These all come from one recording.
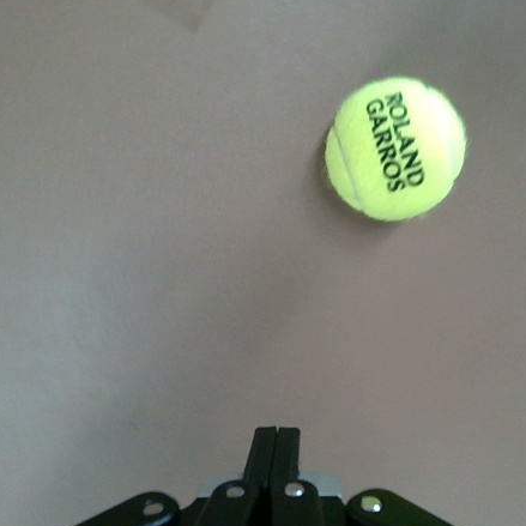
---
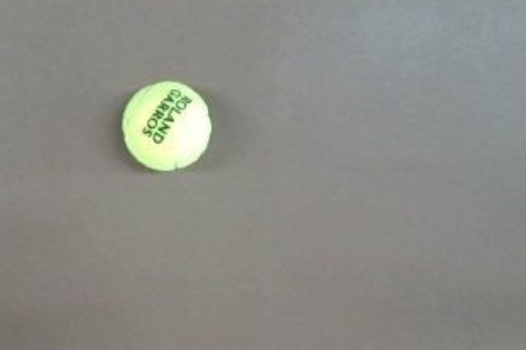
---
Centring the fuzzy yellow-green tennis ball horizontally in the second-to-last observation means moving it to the left.
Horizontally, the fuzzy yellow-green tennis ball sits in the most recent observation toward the left.
